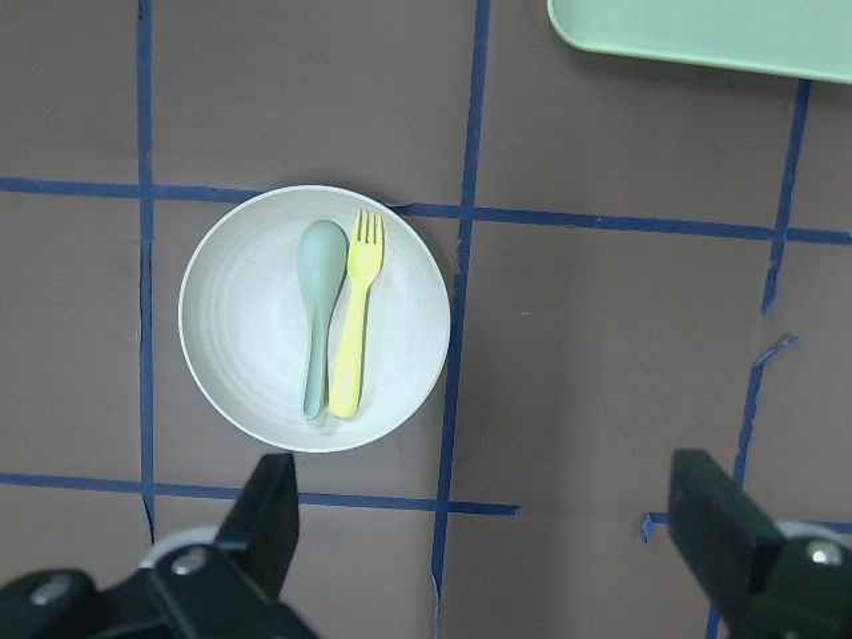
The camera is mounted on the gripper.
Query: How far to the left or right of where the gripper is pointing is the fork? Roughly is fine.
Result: Left 8 cm
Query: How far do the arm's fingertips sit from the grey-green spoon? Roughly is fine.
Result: 33 cm
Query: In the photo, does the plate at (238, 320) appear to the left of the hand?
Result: Yes
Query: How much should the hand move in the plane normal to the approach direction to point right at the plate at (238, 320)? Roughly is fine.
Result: Left 17 cm and down 3 cm
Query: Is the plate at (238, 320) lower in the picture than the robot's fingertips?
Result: No
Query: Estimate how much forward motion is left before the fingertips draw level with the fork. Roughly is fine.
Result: 31 cm
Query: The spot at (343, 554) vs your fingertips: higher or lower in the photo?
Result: Lower
